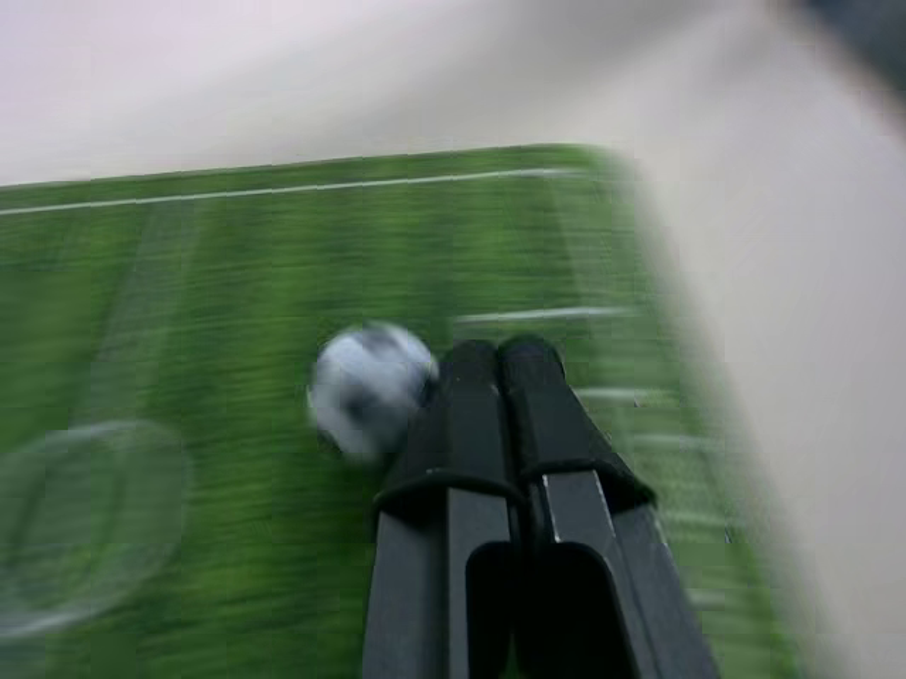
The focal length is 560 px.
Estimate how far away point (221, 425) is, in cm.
11.5
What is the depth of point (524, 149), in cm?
16.6
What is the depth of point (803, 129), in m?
0.163
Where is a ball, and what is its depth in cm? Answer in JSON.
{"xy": [371, 388], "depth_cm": 9.6}
